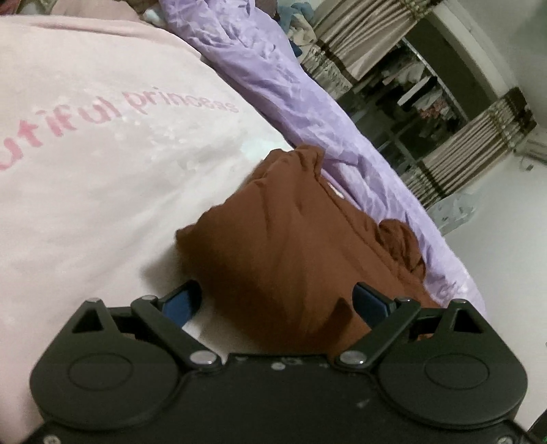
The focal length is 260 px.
which is nearer, the point at x=127, y=251 or the point at x=155, y=333 The point at x=155, y=333.
distance from the point at x=127, y=251 to the point at x=85, y=166? 69 mm.
How far does the point at x=360, y=347 lie from the point of view of this shot? 63 mm.
How much distance separates the camera from the point at x=154, y=180? 175 mm.
Work out how far the point at x=476, y=195 is from the camera's viewpoint. 2084 mm.
depth of the point at x=241, y=274 133 mm.
How far is the point at x=85, y=166 from where the picture was taken? 130 mm.
